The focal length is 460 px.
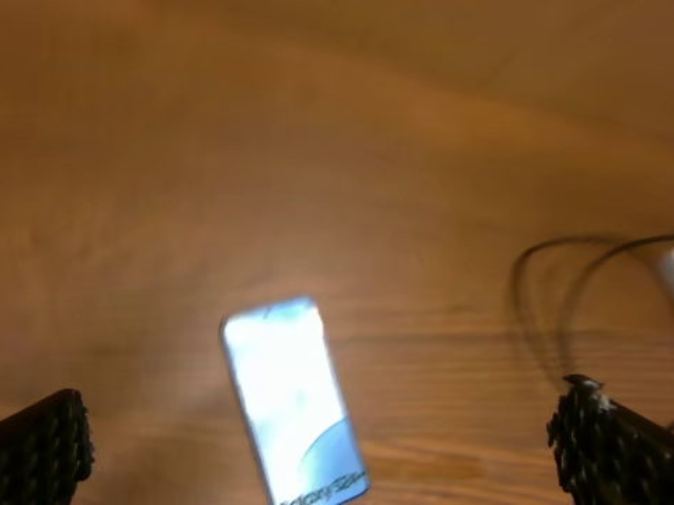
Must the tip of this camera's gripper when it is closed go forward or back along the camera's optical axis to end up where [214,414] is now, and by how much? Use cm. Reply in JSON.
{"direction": "forward", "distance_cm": 23.9}

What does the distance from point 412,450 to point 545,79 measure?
0.411 metres

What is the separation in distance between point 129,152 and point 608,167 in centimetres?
51.7

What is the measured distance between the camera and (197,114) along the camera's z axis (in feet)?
1.301

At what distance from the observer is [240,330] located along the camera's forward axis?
1.151 ft

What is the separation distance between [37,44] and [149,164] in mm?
141

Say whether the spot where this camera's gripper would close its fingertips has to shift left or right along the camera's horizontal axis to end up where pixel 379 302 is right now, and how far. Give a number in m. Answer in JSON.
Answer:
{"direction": "right", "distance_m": 0.044}

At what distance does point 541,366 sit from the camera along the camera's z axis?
0.439 meters

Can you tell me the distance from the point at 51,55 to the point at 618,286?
0.590m

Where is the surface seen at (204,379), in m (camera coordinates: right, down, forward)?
(-0.101, 0.096, 0.339)

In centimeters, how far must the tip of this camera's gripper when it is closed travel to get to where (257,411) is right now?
26.5

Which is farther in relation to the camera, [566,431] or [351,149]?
[351,149]

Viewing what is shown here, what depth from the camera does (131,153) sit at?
368 mm

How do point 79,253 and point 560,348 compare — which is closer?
point 79,253

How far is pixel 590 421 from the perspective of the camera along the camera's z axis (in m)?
0.087

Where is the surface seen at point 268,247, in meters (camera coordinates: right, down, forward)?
(-0.058, -0.004, 0.384)

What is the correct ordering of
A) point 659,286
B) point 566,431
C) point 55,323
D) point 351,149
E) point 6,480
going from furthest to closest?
point 659,286 → point 351,149 → point 55,323 → point 566,431 → point 6,480

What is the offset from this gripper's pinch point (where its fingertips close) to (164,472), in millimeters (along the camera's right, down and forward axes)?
(-115, 122, 219)

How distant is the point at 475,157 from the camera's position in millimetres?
484

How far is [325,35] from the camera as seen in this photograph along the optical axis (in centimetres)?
46.2

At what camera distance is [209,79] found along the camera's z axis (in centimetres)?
41.0

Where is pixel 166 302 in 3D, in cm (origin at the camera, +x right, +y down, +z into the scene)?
(-13.2, 3.9, 34.5)

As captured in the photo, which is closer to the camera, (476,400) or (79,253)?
(79,253)

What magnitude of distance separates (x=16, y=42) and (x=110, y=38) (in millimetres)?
74

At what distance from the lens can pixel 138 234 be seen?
13.85 inches

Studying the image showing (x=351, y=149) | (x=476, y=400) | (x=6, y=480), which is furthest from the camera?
(x=351, y=149)

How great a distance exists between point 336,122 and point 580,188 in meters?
0.287
